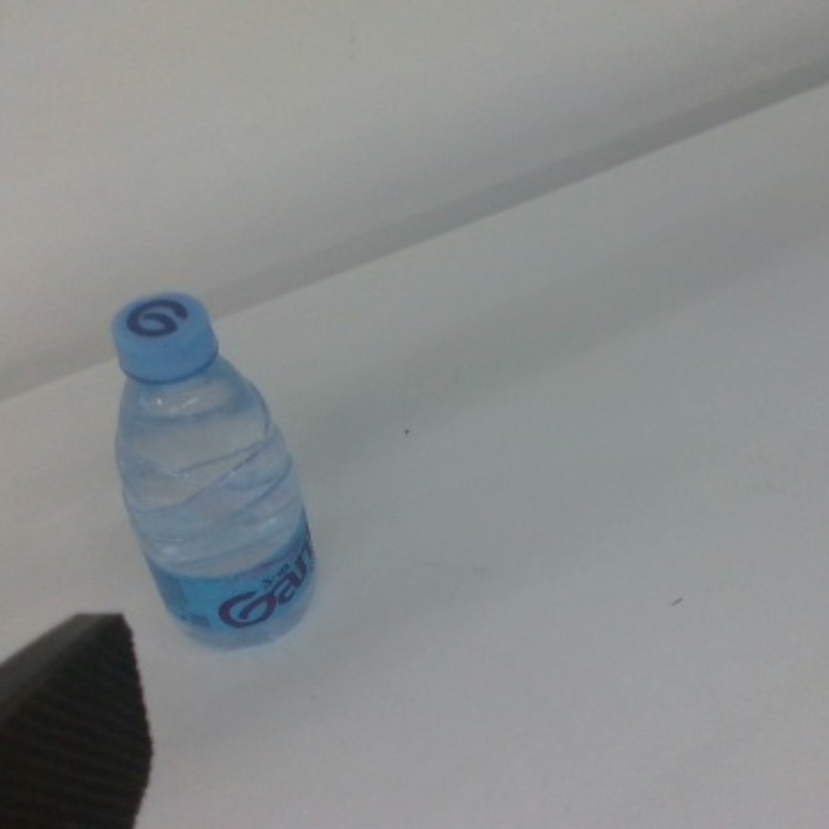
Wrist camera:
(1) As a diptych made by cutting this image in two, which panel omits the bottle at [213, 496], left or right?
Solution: right
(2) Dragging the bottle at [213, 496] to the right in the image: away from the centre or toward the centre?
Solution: toward the centre
